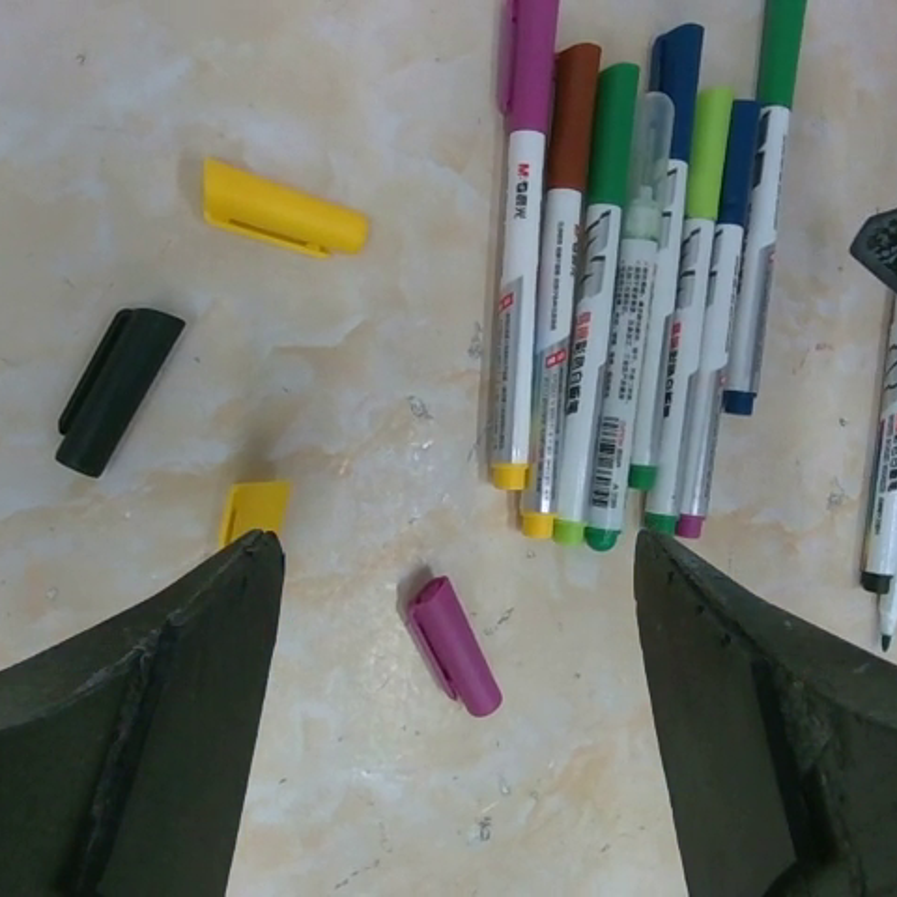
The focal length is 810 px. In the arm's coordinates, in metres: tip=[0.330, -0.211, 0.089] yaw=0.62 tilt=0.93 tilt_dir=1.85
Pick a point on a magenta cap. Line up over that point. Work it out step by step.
Magenta cap: pixel (440, 625)
Going straight down, the gripper lands at: (343, 518)
Error right in the picture ≈ 0.024 m
Error up in the picture ≈ -0.030 m
Picture right, in the arm's axes = (cos(yaw), sin(yaw)) = (cos(0.62), sin(0.62)) = (0.814, 0.581)
Picture up, in the arm's axes = (-sin(yaw), cos(yaw)) = (-0.581, 0.814)
Move = error right × picture right + error up × picture up = 0.024 × (0.814, 0.581) + (-0.030) × (-0.581, 0.814) = (0.037, -0.010) m
Target = tip + move = (0.330, -0.211) + (0.037, -0.010) = (0.367, -0.221) m
Length of the move = √(0.037² + (-0.010)²) = 0.038 m
Lined up before moving (within 0.02 m)? 0.038 ≥ 0.02, so no
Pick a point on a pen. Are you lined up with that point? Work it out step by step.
Pen: pixel (511, 393)
Going straight down, the gripper lands at: (343, 518)
Error right in the picture ≈ 0.045 m
Error up in the picture ≈ 0.034 m
Picture right, in the arm's axes = (cos(yaw), sin(yaw)) = (cos(0.62), sin(0.62)) = (0.814, 0.581)
Picture up, in the arm's axes = (-sin(yaw), cos(yaw)) = (-0.581, 0.814)
Move = error right × picture right + error up × picture up = 0.045 × (0.814, 0.581) + 0.034 × (-0.581, 0.814) = (0.017, 0.054) m
Target = tip + move = (0.330, -0.211) + (0.017, 0.054) = (0.347, -0.157) m
Length of the move = √(0.017² + 0.054²) = 0.057 m
Lined up (within 0.02 m)? 0.057 ≥ 0.02, so no
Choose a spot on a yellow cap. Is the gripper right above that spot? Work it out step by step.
Yellow cap: pixel (253, 206)
Going straight down, the gripper lands at: (343, 518)
Error right in the picture ≈ -0.026 m
Error up in the picture ≈ 0.077 m
Picture right, in the arm's axes = (cos(yaw), sin(yaw)) = (cos(0.62), sin(0.62)) = (0.814, 0.581)
Picture up, in the arm's axes = (-sin(yaw), cos(yaw)) = (-0.581, 0.814)
Move = error right × picture right + error up × picture up = -0.026 × (0.814, 0.581) + 0.077 × (-0.581, 0.814) = (-0.066, 0.048) m
Target = tip + move = (0.330, -0.211) + (-0.066, 0.048) = (0.264, -0.163) m
Length of the move = √((-0.066)² + 0.048²) = 0.082 m
Lined up (within 0.02 m)? 0.082 ≥ 0.02, so no
